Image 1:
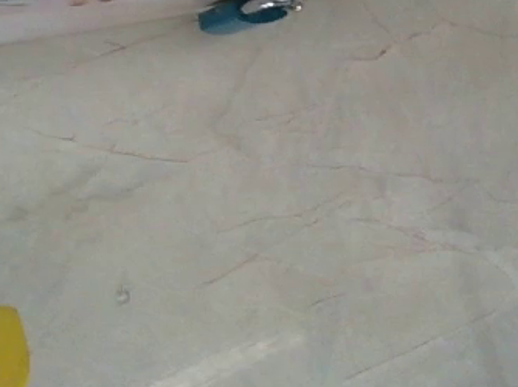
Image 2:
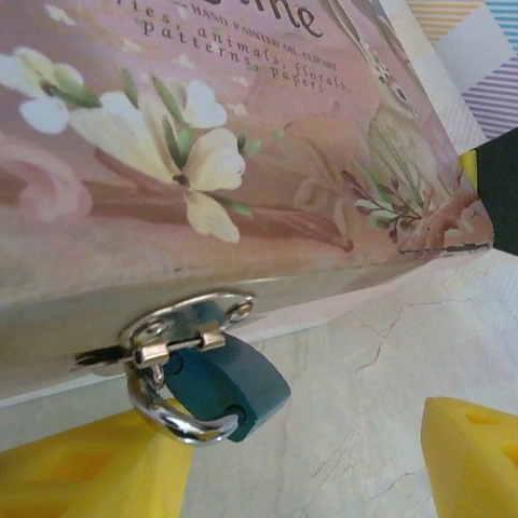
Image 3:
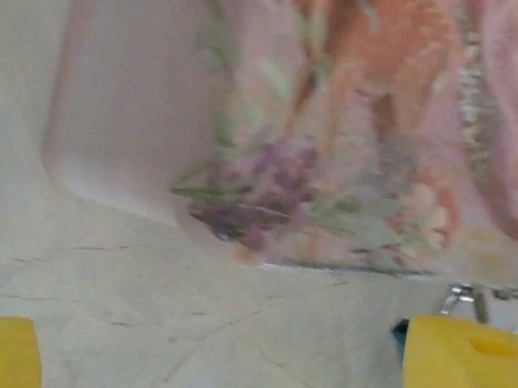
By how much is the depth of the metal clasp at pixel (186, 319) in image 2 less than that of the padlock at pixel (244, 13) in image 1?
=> 150 mm.
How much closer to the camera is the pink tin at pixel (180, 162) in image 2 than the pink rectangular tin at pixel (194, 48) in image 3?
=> 48 mm.
